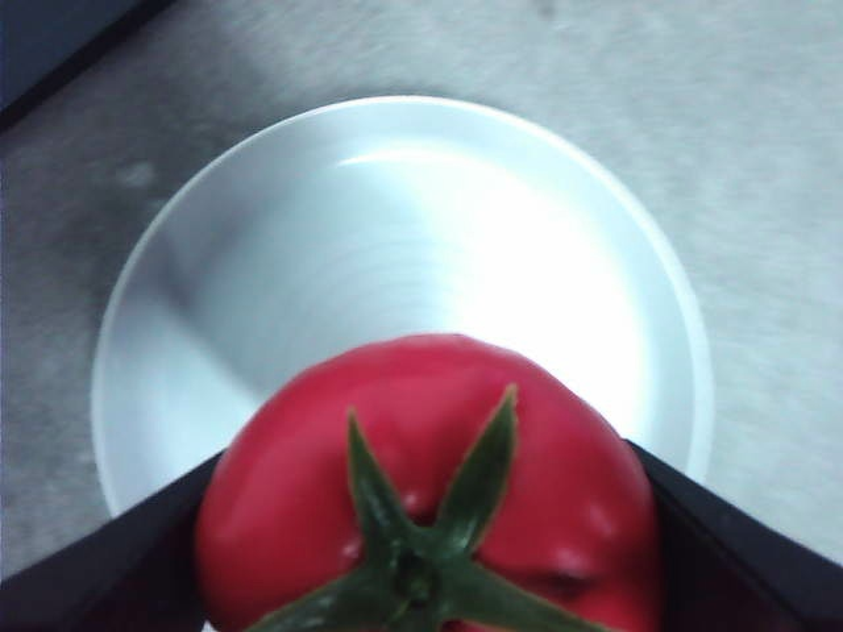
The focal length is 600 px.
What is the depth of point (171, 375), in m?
0.183
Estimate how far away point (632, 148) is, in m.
0.210
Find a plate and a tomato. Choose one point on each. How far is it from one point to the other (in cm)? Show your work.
Plate: pixel (199, 263), depth ≈ 18.2 cm
Tomato: pixel (435, 506), depth ≈ 8.8 cm
Gap in the image plane ≈ 8.3 cm
Depth gap = 18.2 - 8.8 = 9.4 cm
Total distance = √(gap in the image plane² + depth gap²) = √(8.3² + 9.4²) = 12.5 cm
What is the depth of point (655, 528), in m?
0.093
